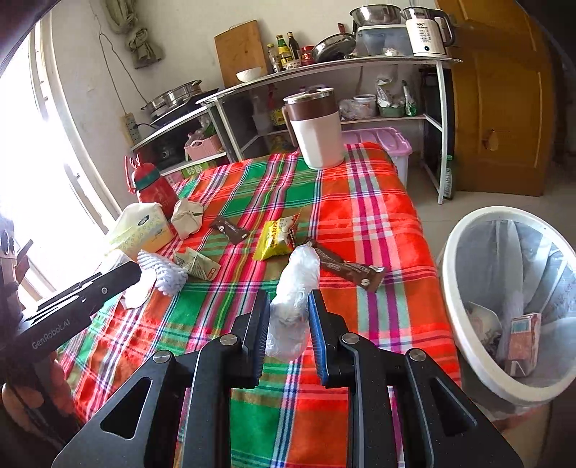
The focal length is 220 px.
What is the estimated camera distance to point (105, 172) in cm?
95.3

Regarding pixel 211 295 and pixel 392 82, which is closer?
pixel 211 295

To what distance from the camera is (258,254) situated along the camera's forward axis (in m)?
0.25

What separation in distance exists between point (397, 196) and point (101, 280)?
0.33 m

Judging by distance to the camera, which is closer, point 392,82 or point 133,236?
point 133,236

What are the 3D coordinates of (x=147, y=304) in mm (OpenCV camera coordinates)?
(-183, 82, 244)

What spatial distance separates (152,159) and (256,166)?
1214mm

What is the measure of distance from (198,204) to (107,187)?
3.691 feet

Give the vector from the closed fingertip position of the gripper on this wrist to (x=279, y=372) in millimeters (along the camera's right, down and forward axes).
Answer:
(-6, 62, 20)

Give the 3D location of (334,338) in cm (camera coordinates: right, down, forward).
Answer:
(1.9, 3.7, 7.9)

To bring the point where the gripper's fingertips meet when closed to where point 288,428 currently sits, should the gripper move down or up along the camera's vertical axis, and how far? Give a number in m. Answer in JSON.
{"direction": "down", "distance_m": 0.092}

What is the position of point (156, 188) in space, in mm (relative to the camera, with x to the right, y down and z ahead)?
(-263, -109, 385)

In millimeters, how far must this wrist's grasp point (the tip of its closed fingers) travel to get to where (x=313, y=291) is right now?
22

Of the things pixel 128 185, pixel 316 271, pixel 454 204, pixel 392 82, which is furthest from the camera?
pixel 454 204

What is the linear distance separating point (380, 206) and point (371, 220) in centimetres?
3.1

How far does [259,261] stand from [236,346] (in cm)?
17.2

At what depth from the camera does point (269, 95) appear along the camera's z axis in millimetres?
1015

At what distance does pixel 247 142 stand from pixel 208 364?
121.8cm

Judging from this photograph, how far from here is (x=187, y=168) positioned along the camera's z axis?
1.20 metres

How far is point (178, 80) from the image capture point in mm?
1130

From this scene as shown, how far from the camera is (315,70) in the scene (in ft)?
2.33

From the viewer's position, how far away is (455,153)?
819 millimetres

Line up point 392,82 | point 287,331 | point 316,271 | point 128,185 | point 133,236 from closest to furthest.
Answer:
point 287,331 < point 316,271 < point 133,236 < point 128,185 < point 392,82

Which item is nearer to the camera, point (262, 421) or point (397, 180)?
point (262, 421)

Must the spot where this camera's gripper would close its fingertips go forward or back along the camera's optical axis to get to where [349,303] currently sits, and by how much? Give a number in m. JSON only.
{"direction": "forward", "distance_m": 0.050}

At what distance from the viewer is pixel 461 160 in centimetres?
82.2

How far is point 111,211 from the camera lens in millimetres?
1075
